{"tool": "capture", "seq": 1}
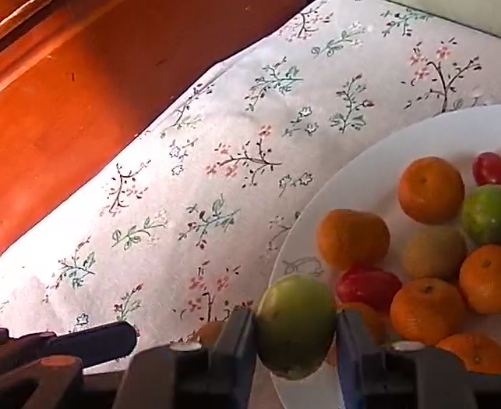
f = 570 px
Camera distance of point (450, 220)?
26.7 cm
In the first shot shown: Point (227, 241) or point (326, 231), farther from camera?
point (227, 241)
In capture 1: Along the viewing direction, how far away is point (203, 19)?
46.2 cm
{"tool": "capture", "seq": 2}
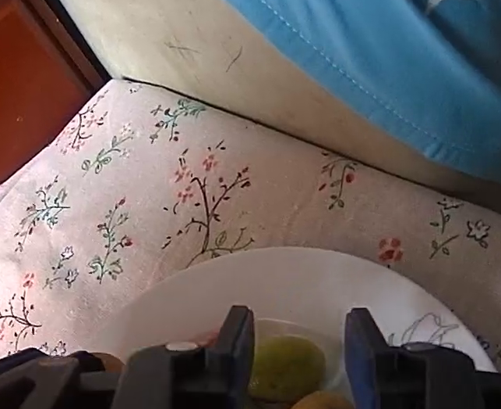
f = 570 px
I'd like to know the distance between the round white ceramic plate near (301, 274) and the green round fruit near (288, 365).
4.3 cm
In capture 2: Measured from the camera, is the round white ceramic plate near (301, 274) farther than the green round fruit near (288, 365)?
yes
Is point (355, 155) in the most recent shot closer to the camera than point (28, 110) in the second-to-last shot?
yes
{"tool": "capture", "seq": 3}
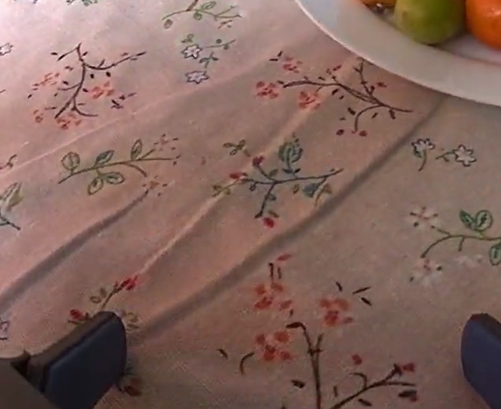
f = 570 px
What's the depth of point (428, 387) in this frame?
14.7 cm
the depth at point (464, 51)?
22.1 cm
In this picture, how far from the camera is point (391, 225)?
18.2 cm
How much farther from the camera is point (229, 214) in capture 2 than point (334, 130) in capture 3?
6.6 cm
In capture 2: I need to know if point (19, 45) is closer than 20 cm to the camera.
no
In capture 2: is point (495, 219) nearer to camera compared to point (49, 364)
no
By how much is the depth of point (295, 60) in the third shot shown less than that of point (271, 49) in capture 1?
22.8 cm
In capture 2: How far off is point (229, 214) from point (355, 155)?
6.6 cm
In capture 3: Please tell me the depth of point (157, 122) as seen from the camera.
21.8 cm
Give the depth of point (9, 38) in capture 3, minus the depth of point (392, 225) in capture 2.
4.3 cm
